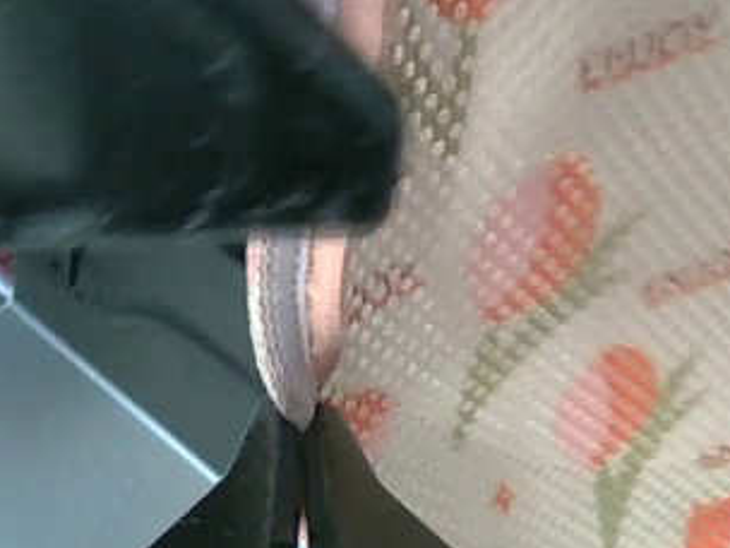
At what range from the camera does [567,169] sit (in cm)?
14.0

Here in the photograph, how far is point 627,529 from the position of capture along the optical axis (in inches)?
7.38

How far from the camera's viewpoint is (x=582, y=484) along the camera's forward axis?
17.5 cm

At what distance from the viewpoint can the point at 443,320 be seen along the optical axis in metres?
0.141

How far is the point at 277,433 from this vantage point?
0.407 feet

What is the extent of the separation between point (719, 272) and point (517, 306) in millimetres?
42

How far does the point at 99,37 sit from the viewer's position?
6.0 cm

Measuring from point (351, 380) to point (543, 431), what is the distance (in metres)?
0.045

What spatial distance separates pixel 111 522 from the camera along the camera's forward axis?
0.534 m

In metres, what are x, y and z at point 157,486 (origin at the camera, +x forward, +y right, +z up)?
(0.487, -0.109, -0.112)

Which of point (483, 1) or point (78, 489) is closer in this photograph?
point (483, 1)

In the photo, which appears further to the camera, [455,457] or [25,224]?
[455,457]

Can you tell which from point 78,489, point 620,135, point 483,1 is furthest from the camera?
point 78,489

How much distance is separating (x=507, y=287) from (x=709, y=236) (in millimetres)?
41

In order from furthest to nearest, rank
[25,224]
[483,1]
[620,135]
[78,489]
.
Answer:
1. [78,489]
2. [620,135]
3. [483,1]
4. [25,224]

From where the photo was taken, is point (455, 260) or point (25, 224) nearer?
point (25, 224)

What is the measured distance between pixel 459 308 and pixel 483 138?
2.7cm

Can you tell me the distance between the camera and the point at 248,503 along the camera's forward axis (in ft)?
0.321

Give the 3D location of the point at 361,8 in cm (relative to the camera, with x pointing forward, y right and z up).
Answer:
(10.9, -0.1, 3.1)

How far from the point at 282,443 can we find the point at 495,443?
52 mm

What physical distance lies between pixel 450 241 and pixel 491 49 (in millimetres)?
27

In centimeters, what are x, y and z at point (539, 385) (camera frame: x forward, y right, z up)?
(15.8, 2.9, -1.9)

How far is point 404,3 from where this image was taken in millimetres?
115
